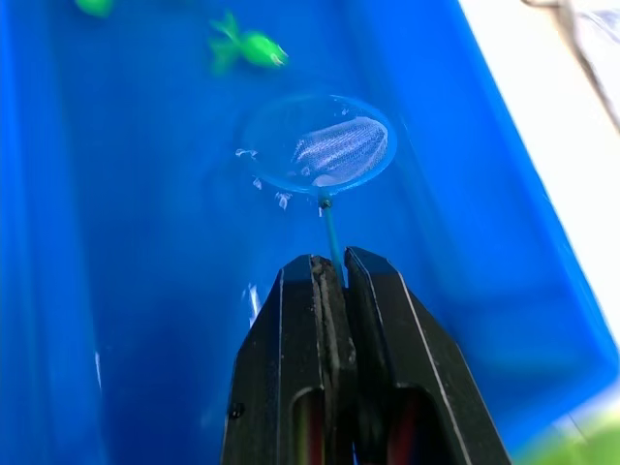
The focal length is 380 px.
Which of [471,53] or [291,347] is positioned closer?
[291,347]

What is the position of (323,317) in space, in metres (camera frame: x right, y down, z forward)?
(0.002, 0.016, 0.068)

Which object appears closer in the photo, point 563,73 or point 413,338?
point 413,338

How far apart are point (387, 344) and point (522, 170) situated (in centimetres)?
12.9

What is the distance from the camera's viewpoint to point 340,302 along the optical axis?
71 millimetres

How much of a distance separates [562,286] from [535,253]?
0.016m

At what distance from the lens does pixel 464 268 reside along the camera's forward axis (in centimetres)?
18.3

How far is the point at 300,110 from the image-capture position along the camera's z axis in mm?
181

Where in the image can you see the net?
(324, 147)

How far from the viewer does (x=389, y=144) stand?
17.1cm

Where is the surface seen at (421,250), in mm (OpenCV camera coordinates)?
(57, 11, 194)

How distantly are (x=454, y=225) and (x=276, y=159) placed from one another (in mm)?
94

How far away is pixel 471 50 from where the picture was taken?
0.172 metres

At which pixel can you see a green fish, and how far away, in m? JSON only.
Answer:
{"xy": [249, 46], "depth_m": 0.193}

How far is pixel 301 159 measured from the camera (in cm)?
16.8

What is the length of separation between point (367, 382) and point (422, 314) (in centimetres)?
1.5

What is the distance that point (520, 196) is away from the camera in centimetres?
15.6

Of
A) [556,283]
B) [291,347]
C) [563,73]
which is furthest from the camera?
[563,73]

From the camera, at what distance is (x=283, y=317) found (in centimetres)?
6.5
